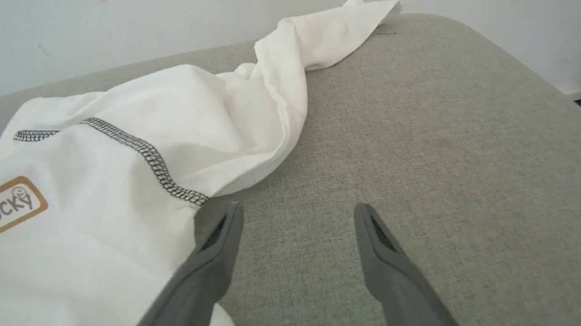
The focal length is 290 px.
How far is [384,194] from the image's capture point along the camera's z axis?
0.160 m

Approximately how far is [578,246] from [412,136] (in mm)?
102

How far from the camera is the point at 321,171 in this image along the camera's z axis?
0.175 m

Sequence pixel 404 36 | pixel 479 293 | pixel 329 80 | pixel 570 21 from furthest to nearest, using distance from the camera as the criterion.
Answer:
pixel 570 21
pixel 404 36
pixel 329 80
pixel 479 293

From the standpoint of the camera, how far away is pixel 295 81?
8.06 inches

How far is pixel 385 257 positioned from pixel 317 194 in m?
0.084

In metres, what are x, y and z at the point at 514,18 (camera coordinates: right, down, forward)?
(0.388, -0.253, 0.492)

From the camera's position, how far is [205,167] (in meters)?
0.157

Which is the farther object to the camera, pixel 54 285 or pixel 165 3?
pixel 165 3

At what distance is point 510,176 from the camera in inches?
6.40

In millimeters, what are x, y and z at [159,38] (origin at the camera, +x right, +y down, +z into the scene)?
(-199, -188, 451)

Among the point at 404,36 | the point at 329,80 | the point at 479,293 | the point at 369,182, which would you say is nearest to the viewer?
the point at 479,293

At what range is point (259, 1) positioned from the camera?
432mm

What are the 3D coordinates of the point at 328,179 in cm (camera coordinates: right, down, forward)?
(2.2, 1.0, 17.0)

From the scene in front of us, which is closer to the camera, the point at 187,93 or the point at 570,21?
the point at 187,93

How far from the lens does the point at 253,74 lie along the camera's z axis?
23.0 centimetres

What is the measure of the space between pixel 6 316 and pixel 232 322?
0.104 m

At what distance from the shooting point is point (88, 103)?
0.197m

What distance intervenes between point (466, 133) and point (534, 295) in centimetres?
10.4

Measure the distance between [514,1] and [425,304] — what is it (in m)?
0.613

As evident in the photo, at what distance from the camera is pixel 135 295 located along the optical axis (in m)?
0.126

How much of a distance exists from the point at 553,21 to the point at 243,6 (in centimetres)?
55.1

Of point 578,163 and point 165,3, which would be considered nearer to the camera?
point 578,163
